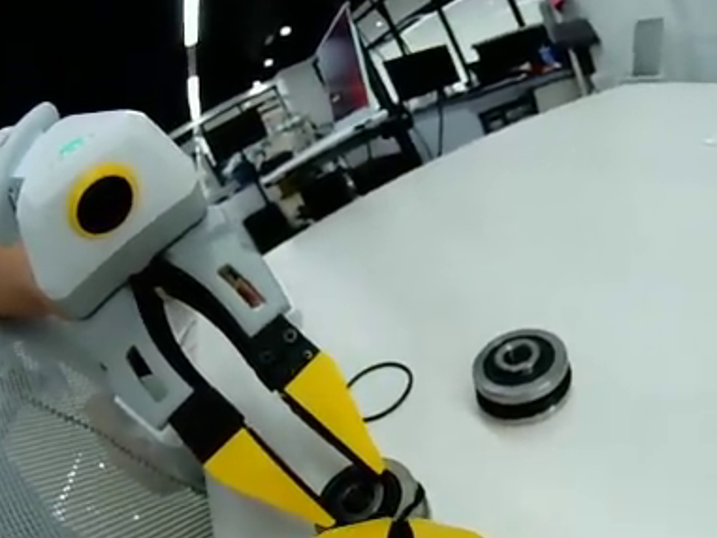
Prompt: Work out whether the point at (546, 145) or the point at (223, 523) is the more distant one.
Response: point at (546, 145)

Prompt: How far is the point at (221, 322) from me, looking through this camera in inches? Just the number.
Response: 6.0

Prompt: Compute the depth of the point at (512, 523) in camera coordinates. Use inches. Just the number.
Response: 4.2

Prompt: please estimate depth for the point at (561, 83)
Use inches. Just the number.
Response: 73.5

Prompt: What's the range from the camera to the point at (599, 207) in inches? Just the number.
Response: 10.9

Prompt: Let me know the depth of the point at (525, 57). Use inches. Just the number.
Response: 86.6

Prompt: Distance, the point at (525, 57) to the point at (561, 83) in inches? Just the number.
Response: 19.0

